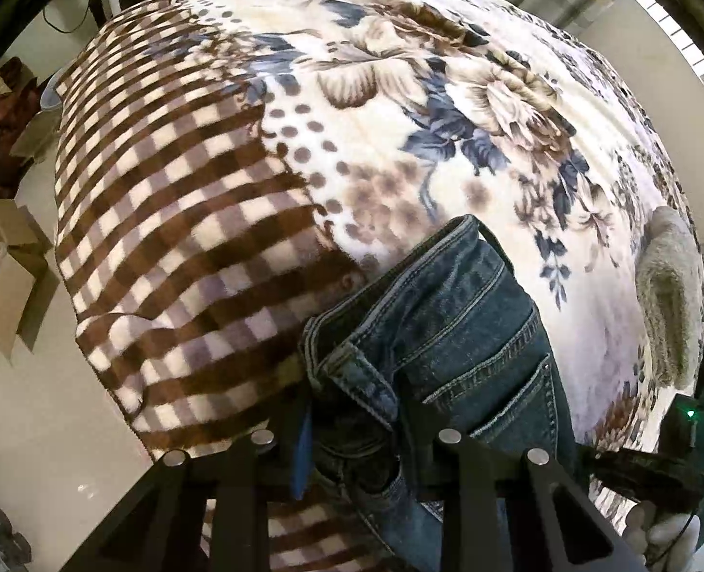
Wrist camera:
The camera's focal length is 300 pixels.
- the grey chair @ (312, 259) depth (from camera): grey chair not visible
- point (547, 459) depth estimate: 0.059m
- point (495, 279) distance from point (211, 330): 0.197m
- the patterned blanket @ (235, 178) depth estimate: 0.203m
